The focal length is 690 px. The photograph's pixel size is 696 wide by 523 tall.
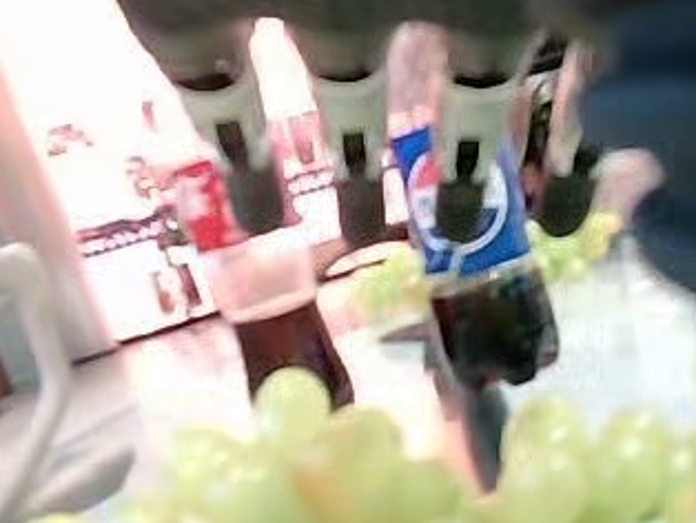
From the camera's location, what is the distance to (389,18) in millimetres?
98

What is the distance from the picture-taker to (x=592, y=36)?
0.199 ft

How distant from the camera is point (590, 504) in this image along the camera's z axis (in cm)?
13.1

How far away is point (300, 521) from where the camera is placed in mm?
133

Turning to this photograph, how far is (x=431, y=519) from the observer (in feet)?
0.423

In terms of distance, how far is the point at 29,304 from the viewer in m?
0.381

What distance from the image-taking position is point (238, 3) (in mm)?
92

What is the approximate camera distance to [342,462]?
0.136 metres

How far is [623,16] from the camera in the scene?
0.183ft
